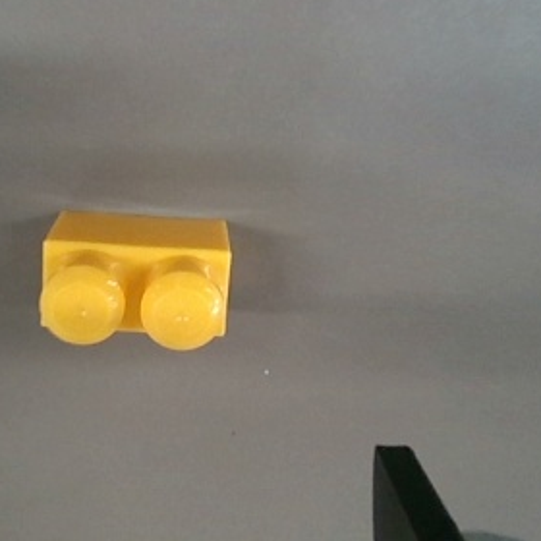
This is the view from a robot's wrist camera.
Query: Can the hand, opened 0.8 in, get around the small orange-yellow two-stud plastic brick? Reply YES or NO.
Result: NO
Query: Please estimate the real-world length of the small orange-yellow two-stud plastic brick, taking its longest visible dimension.
Result: 2.4 in
Query: How much distance separates the camera from the small orange-yellow two-stud plastic brick?
Result: 9.9 in
